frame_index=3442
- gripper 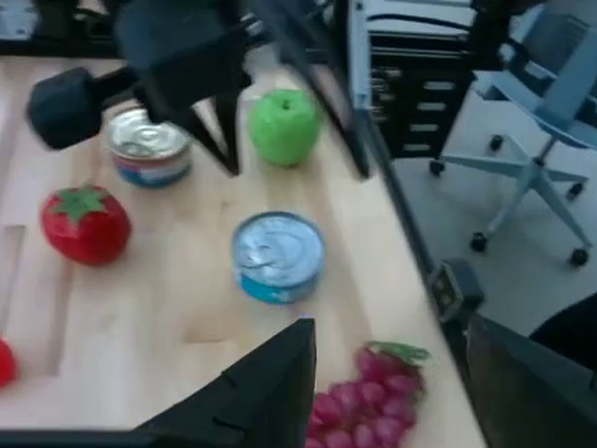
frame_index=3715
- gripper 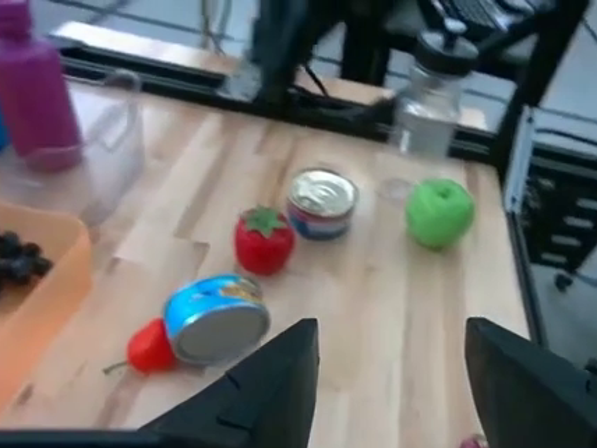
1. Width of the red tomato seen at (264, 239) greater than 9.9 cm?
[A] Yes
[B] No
B
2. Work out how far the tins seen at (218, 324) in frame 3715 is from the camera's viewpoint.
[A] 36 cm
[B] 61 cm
A
